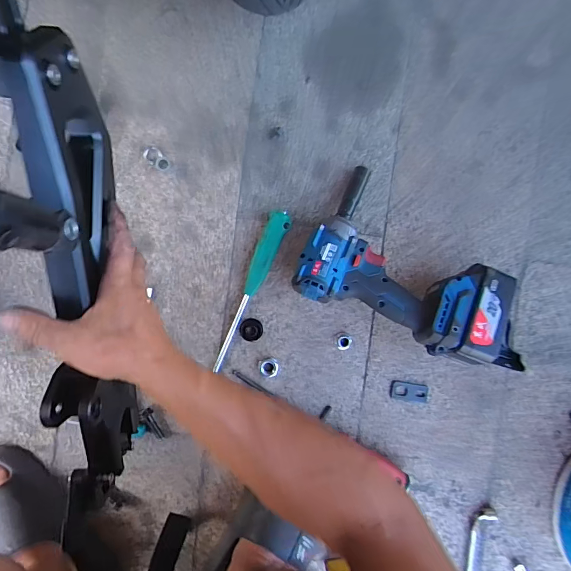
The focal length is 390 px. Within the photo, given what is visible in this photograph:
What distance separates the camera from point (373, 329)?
547mm

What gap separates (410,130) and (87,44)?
1.422ft

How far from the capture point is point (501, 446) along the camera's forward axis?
0.570 metres

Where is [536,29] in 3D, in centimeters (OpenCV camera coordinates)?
(34.0, -34.6, 53.2)

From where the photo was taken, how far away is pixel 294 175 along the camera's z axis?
52.5 centimetres

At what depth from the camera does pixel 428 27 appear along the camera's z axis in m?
0.526

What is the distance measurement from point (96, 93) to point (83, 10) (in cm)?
10.4

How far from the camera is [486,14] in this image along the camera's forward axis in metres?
0.528

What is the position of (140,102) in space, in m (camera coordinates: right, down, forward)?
(-0.190, -0.240, 0.515)

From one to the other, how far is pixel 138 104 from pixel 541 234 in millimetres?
585

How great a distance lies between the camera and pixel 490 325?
17.73 inches

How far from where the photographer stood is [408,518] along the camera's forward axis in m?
0.286

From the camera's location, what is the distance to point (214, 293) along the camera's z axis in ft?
1.717

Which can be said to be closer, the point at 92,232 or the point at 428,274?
the point at 92,232

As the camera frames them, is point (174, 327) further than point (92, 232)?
Yes

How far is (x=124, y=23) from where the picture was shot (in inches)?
19.91

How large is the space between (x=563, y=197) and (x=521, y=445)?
36.3 centimetres

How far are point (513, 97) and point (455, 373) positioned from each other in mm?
385

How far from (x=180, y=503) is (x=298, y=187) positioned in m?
0.458

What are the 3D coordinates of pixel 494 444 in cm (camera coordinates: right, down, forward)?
(30.2, 23.0, 56.7)

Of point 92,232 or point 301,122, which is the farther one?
point 301,122
